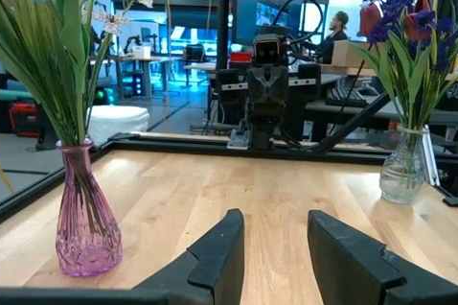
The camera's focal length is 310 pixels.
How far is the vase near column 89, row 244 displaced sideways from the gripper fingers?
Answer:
Left by 7.1 inches
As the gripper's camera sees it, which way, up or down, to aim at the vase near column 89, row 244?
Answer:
Down
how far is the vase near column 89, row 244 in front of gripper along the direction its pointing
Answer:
Roughly 7.4 inches
